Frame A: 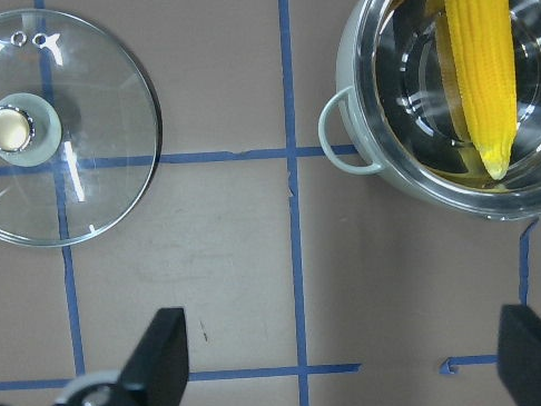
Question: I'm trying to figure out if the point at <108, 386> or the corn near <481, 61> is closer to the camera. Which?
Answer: the point at <108, 386>

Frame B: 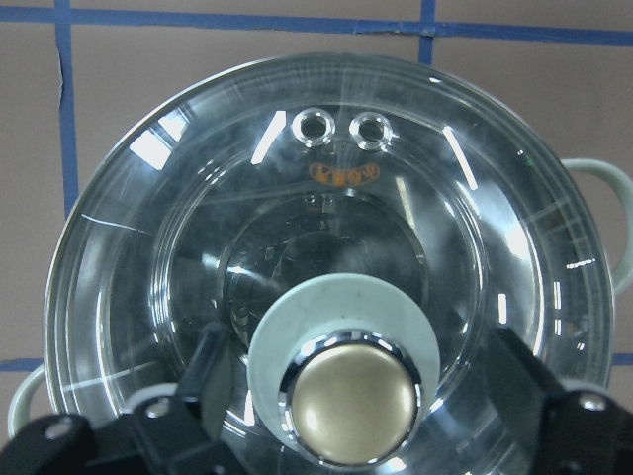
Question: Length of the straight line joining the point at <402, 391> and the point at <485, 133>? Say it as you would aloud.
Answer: eleven centimetres

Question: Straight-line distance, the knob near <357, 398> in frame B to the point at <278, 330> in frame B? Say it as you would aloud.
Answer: four centimetres

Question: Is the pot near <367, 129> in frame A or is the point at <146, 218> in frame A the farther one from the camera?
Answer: the point at <146, 218> in frame A

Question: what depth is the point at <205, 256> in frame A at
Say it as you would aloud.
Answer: fifty-five centimetres

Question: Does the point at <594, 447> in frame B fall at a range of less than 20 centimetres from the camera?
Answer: yes

